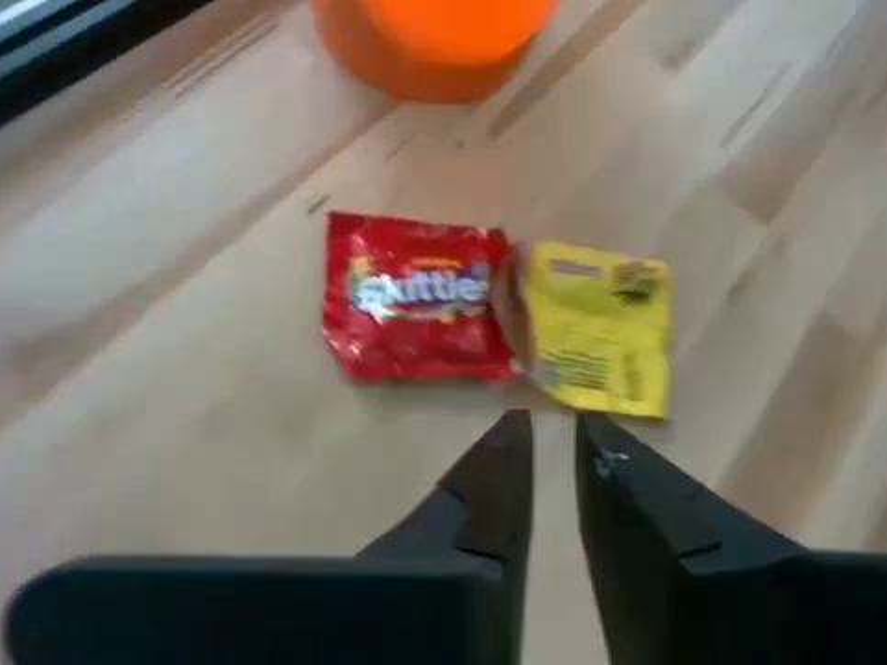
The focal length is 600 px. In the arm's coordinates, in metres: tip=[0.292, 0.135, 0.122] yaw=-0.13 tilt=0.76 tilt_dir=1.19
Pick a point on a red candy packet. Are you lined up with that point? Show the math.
Red candy packet: at (413, 329)
Going straight down, the gripper lands at: (453, 514)
Error right in the image ≈ -0.020 m
Error up in the image ≈ 0.069 m
Image right, in the arm's axes = (cos(yaw), sin(yaw)) = (cos(-0.13), sin(-0.13)) = (0.992, -0.130)
Image up, in the arm's axes = (-sin(yaw), cos(yaw)) = (0.130, 0.992)
Move = error right · image right + error up · image up = -0.020 · (0.992, -0.130) + 0.069 · (0.130, 0.992) = (-0.011, 0.071) m
Goal = tip + move = (0.292, 0.135) + (-0.011, 0.071) = (0.281, 0.206) m
Length of the move = √((-0.011)² + 0.071²) = 0.072 m
Lined up (within 0.02 m)? 0.072 ≥ 0.02, so no
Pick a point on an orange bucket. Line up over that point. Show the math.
Orange bucket: at (433, 48)
Going straight down, the gripper lands at: (453, 514)
Error right in the image ≈ -0.021 m
Error up in the image ≈ 0.184 m
Image right, in the arm's axes = (cos(yaw), sin(yaw)) = (cos(-0.13), sin(-0.13)) = (0.992, -0.130)
Image up, in the arm's axes = (-sin(yaw), cos(yaw)) = (0.130, 0.992)
Move = error right · image right + error up · image up = -0.021 · (0.992, -0.130) + 0.184 · (0.130, 0.992) = (0.003, 0.185) m
Goal = tip + move = (0.292, 0.135) + (0.003, 0.185) = (0.295, 0.320) m
Length of the move = √(0.003² + 0.185²) = 0.185 m
Lined up to begin with (within 0.02 m)? 0.185 ≥ 0.02, so no
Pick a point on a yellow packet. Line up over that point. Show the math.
Yellow packet: at (597, 296)
Going straight down, the gripper lands at: (453, 514)
Error right in the image ≈ 0.059 m
Error up in the image ≈ 0.092 m
Image right, in the arm's axes = (cos(yaw), sin(yaw)) = (cos(-0.13), sin(-0.13)) = (0.992, -0.130)
Image up, in the arm's axes = (-sin(yaw), cos(yaw)) = (0.130, 0.992)
Move = error right · image right + error up · image up = 0.059 · (0.992, -0.130) + 0.092 · (0.130, 0.992) = (0.070, 0.084) m
Goal = tip + move = (0.292, 0.135) + (0.070, 0.084) = (0.362, 0.219) m
Length of the move = √(0.070² + 0.084²) = 0.109 m
Lined up to begin with (within 0.02 m)? 0.109 ≥ 0.02, so no
